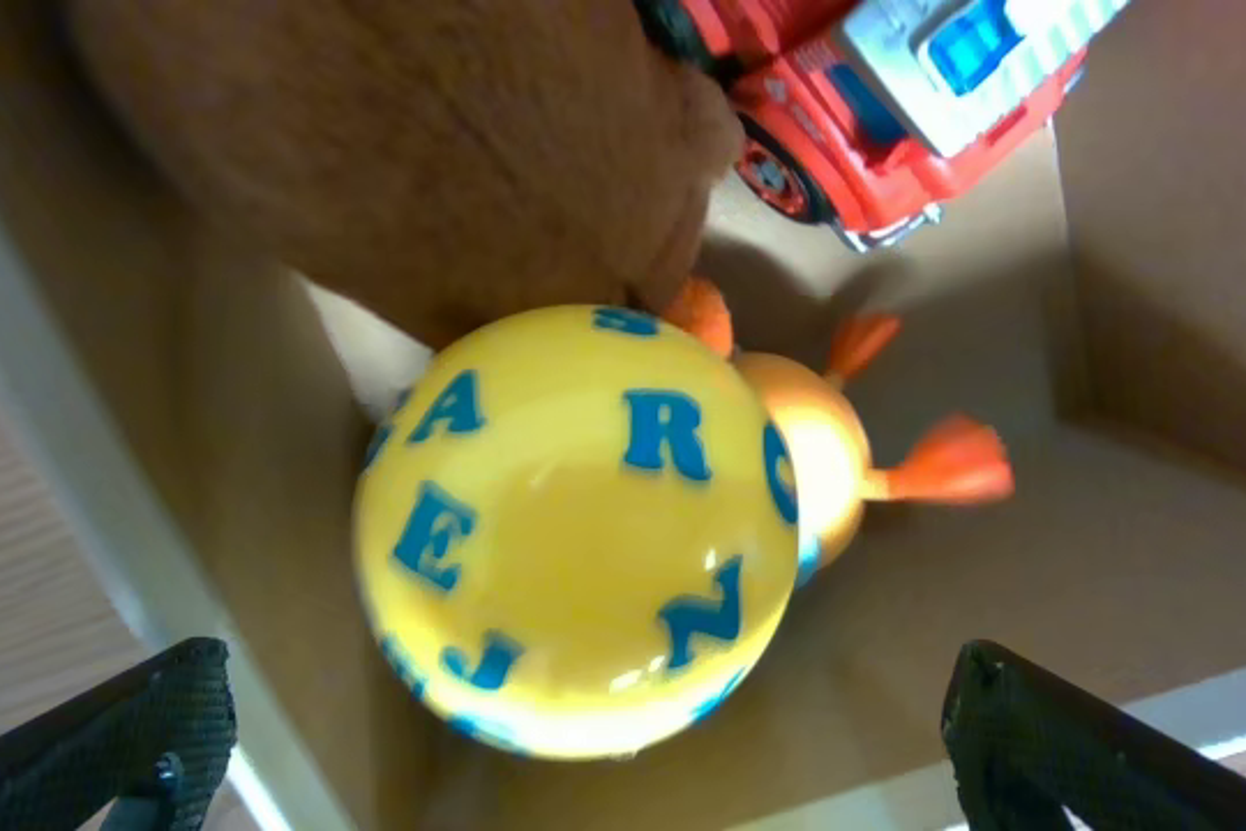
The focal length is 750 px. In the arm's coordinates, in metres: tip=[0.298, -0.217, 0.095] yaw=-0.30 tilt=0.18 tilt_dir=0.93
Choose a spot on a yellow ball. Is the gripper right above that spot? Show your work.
Yellow ball: pixel (580, 508)
Where the gripper would land: (569, 682)
Offset right in the image ≈ 0.001 m
Offset up in the image ≈ 0.023 m
Image right, in the arm's axes = (cos(yaw), sin(yaw)) = (cos(-0.30), sin(-0.30)) = (0.955, -0.296)
Image up, in the arm's axes = (-sin(yaw), cos(yaw)) = (0.296, 0.955)
Move = offset right * image right + offset up * image up = 0.001 * (0.955, -0.296) + 0.023 * (0.296, 0.955) = (0.008, 0.022) m
New position = tip + move = (0.298, -0.217) + (0.008, 0.022) = (0.306, -0.195) m
Distance to move = sqrt(0.008^2 + 0.022^2) = 0.023 m
Lined up (within 0.02 m)? 0.023 >= 0.02, so no
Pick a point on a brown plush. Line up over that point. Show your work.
Brown plush: pixel (467, 153)
Where the gripper would land: (569, 682)
Offset right in the image ≈ -0.013 m
Offset up in the image ≈ 0.064 m
Image right, in the arm's axes = (cos(yaw), sin(yaw)) = (cos(-0.30), sin(-0.30)) = (0.955, -0.296)
Image up, in the arm's axes = (-sin(yaw), cos(yaw)) = (0.296, 0.955)
Move = offset right * image right + offset up * image up = -0.013 * (0.955, -0.296) + 0.064 * (0.296, 0.955) = (0.007, 0.065) m
New position = tip + move = (0.298, -0.217) + (0.007, 0.065) = (0.305, -0.152) m
Distance to move = sqrt(0.007^2 + 0.065^2) = 0.065 m
Lined up before the move (within 0.02 m)? 0.065 >= 0.02, so no
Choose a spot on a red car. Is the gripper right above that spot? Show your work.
Red car: pixel (891, 91)
Where the gripper would land: (569, 682)
Offset right in the image ≈ 0.053 m
Offset up in the image ≈ 0.076 m
Image right, in the arm's axes = (cos(yaw), sin(yaw)) = (cos(-0.30), sin(-0.30)) = (0.955, -0.296)
Image up, in the arm's axes = (-sin(yaw), cos(yaw)) = (0.296, 0.955)
Move = offset right * image right + offset up * image up = 0.053 * (0.955, -0.296) + 0.076 * (0.296, 0.955) = (0.073, 0.057) m
New position = tip + move = (0.298, -0.217) + (0.073, 0.057) = (0.371, -0.160) m
Distance to move = sqrt(0.073^2 + 0.057^2) = 0.093 m
Lined up (within 0.02 m)? 0.093 >= 0.02, so no
